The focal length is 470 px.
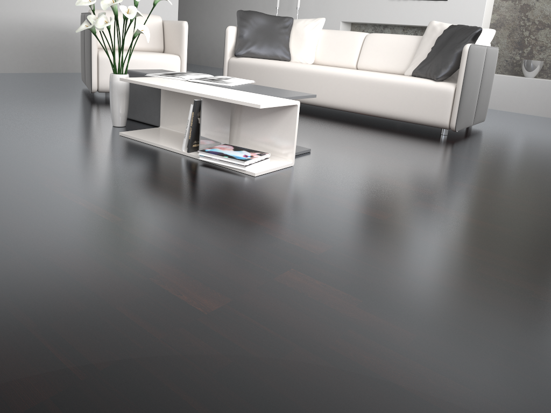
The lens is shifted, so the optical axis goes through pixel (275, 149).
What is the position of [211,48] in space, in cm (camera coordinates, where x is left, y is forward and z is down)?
(110, 810, -174)

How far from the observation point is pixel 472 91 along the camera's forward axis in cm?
343

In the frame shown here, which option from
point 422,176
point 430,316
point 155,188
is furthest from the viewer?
point 422,176

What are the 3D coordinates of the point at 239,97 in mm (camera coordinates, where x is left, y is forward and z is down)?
(162, 2151, -237)

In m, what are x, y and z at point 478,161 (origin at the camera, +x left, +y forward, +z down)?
(-1.16, 2.71, 0.07)

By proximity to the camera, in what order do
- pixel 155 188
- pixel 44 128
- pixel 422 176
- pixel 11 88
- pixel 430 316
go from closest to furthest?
pixel 430 316, pixel 155 188, pixel 422 176, pixel 44 128, pixel 11 88

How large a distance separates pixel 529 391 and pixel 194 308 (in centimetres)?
68

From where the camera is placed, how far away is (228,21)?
775 centimetres

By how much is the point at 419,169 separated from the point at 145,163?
1.36 m

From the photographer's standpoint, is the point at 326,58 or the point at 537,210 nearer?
the point at 537,210

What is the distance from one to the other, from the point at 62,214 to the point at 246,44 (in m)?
3.21

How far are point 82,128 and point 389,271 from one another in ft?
6.66

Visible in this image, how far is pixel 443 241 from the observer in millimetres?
1528

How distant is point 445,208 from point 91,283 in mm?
1328

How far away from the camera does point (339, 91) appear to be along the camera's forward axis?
381 centimetres

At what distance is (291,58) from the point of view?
14.9ft

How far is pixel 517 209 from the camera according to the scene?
1915 millimetres

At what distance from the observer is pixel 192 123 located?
7.36 feet

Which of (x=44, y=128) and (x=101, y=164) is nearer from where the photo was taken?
(x=101, y=164)

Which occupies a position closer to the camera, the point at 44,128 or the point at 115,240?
the point at 115,240

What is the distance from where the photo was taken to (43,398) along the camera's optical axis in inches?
30.1

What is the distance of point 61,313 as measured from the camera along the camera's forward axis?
0.99m

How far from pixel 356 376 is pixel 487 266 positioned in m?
0.69
